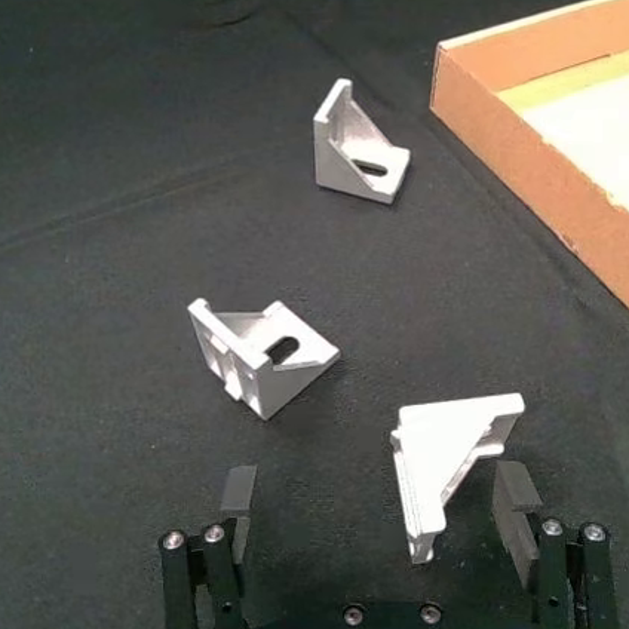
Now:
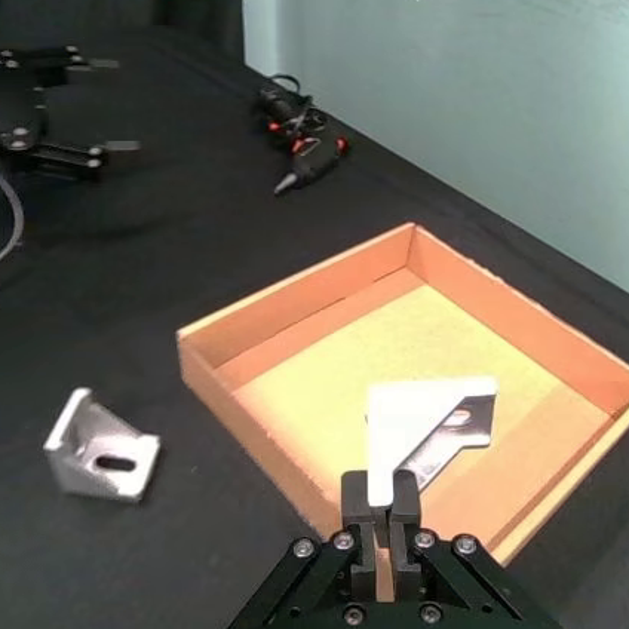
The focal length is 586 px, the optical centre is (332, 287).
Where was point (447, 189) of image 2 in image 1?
out of view
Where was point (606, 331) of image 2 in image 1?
out of view
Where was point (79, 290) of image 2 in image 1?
[320, 25]
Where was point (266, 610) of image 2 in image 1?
on the gripper
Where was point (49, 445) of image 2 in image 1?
[318, 118]
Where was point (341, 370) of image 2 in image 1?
[605, 121]
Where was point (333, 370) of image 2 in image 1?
[595, 119]
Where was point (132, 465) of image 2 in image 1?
[384, 171]
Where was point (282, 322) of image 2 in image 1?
[539, 67]
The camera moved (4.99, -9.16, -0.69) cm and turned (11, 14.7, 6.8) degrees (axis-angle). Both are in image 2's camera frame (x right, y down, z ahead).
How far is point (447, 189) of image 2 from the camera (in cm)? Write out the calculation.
Same point in image 1: out of view, so can't triangulate
Depth by eye ≈ 56.7 cm
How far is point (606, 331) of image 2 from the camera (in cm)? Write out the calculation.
Same point in image 1: out of view, so can't triangulate
Depth by eye ≈ 43.6 cm
